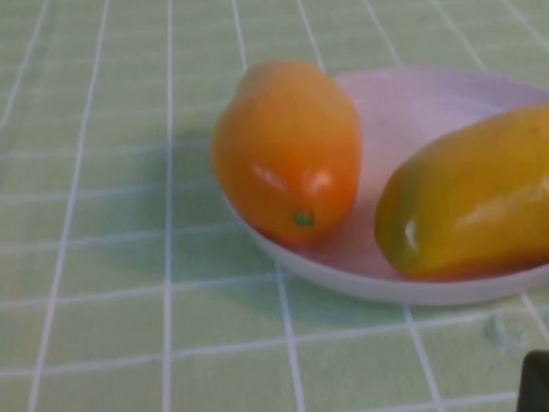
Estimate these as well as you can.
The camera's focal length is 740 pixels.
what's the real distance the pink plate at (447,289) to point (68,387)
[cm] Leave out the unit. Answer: 14.6
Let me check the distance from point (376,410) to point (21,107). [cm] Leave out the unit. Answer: 30.3
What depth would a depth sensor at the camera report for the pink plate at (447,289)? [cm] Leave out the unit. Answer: 27.9
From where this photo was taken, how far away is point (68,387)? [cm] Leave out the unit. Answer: 27.5
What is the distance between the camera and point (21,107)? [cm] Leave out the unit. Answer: 45.6
